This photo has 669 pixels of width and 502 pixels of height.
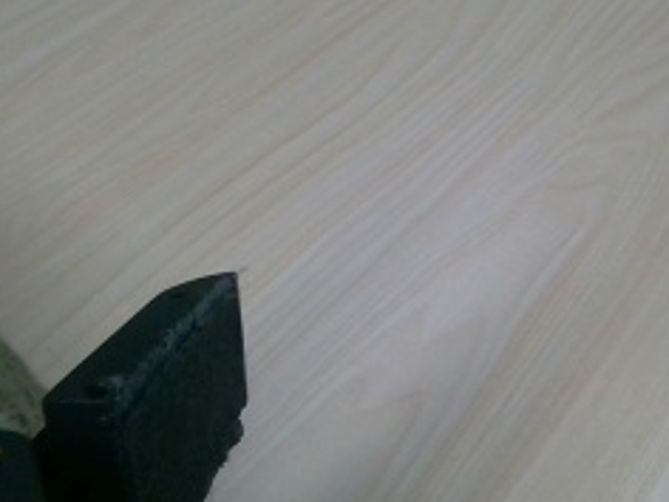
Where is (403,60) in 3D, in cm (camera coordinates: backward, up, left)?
(-33.9, 10.4, -3.9)

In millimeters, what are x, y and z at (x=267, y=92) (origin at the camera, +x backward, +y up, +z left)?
(-332, 83, 33)

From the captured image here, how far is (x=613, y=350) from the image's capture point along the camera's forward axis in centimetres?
23.6

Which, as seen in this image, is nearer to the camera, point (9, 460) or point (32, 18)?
point (9, 460)

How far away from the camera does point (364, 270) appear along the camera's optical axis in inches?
10.51

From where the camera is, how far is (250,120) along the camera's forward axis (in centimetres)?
32.2

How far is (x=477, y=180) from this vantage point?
0.289m

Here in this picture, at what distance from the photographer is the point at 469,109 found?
0.316 meters

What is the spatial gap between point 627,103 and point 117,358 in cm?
31.2

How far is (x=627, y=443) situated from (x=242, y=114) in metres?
0.237

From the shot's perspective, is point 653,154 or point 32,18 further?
point 32,18

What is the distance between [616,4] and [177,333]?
0.373 metres

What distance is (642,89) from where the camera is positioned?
12.45 inches

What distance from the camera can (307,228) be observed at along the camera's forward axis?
0.282m

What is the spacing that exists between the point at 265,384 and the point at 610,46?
0.267 meters

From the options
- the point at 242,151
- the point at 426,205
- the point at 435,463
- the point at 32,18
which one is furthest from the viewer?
the point at 32,18

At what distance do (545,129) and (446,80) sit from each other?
0.198ft

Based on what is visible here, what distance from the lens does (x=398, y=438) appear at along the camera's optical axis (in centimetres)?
22.6

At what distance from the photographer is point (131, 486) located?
0.068m

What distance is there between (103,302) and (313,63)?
6.50 inches

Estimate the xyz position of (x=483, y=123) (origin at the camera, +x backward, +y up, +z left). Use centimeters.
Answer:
(-30.9, 6.5, -7.6)

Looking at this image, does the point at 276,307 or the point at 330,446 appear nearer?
the point at 330,446

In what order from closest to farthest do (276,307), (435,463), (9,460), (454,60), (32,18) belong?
(9,460)
(435,463)
(276,307)
(454,60)
(32,18)
